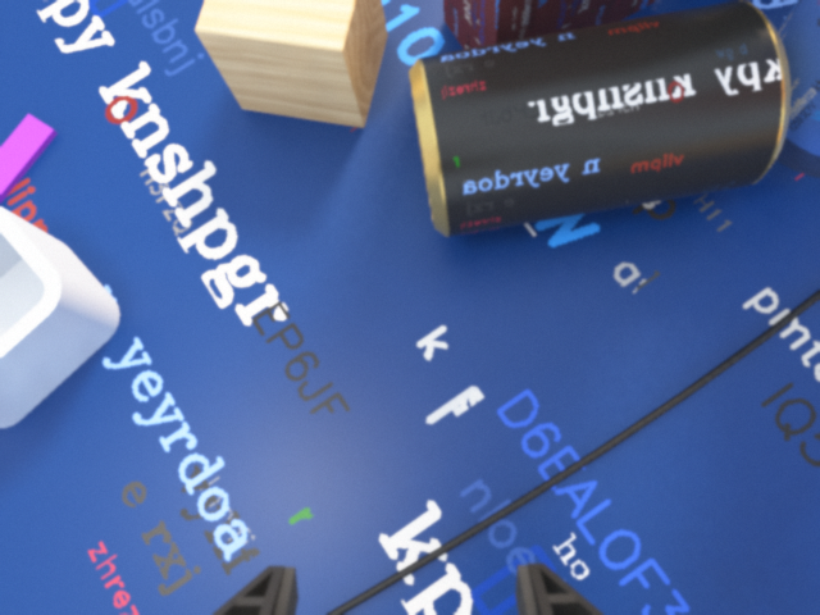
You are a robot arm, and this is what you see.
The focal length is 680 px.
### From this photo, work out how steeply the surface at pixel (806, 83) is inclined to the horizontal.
~90 deg

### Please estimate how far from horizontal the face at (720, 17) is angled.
~27 deg

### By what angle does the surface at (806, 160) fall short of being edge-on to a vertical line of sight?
~0 deg

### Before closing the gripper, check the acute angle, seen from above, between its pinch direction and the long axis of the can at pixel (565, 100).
~8 deg

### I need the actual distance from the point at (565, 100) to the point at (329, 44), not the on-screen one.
~8.7 centimetres

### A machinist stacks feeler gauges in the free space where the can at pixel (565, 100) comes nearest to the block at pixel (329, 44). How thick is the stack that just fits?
~2.3 centimetres

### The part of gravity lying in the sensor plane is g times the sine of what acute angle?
~15 deg

